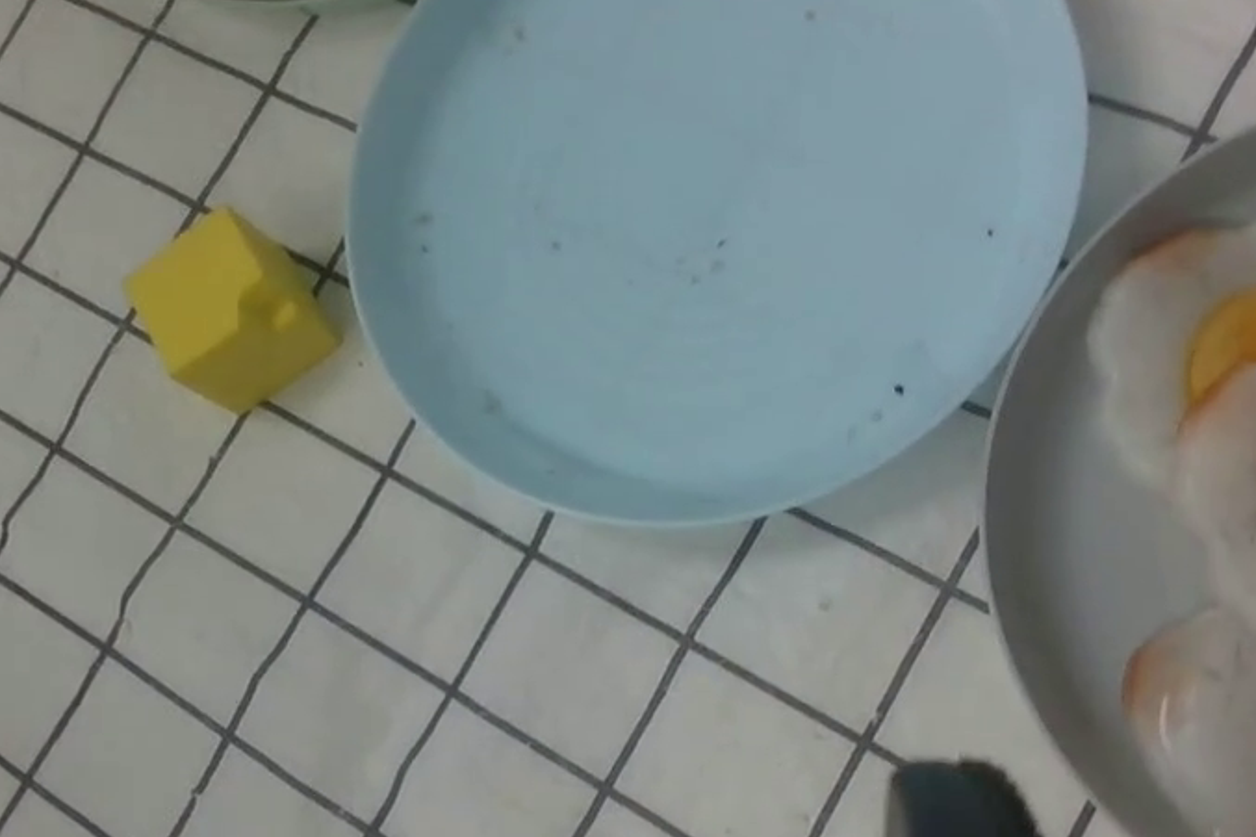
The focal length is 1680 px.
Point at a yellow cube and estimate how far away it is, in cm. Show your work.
Location: (225, 305)
Endpoints: (173, 239), (282, 387)
Size in pixels = sqrt((282 - 173)^2 + (387 - 239)^2) = 184 px
Real size: about 4.8 cm
Depth = focal length * real size / size in pixels = 1680 * 4.8 / 184 = 43.8 cm
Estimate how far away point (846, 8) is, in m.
0.429
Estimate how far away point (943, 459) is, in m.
0.392
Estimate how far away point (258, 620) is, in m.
0.443
